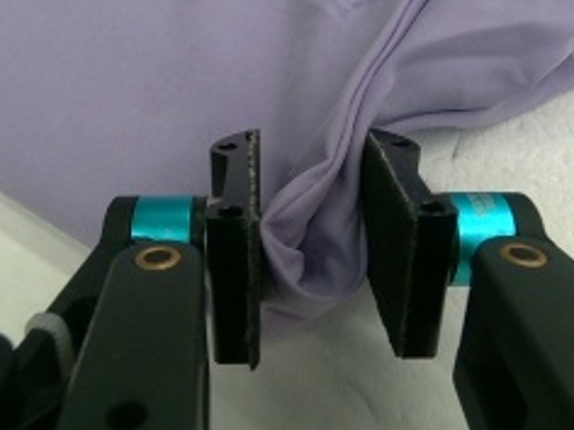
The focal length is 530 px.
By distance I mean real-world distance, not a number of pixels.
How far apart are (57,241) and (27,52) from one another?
0.045 metres

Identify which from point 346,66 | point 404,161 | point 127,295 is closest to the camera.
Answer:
point 127,295

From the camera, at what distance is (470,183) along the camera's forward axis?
0.377 feet

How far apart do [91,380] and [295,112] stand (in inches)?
2.70

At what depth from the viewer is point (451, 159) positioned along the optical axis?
4.54 inches

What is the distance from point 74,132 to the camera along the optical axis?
0.352 ft

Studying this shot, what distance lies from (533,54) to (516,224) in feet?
0.139

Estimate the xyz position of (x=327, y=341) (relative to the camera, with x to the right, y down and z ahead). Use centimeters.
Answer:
(0.8, 2.4, 10.2)

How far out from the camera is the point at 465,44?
98mm

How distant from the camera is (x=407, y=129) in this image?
10.1cm

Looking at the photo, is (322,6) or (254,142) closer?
(254,142)

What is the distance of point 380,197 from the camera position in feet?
0.271

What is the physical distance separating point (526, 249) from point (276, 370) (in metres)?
0.052

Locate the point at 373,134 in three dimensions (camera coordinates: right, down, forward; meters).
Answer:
(0.015, -0.014, 0.092)

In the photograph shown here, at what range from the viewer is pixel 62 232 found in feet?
0.346

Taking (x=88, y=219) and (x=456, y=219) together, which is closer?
(x=456, y=219)

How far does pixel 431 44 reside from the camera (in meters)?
0.097

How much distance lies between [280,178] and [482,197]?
0.037 meters

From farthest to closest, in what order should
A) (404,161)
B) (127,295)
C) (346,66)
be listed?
(346,66)
(404,161)
(127,295)

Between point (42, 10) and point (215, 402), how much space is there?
0.097 meters

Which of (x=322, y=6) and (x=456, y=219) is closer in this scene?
(x=456, y=219)

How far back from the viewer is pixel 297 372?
3.92 inches

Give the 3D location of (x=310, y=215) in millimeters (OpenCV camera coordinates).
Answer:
(4, 0, 91)
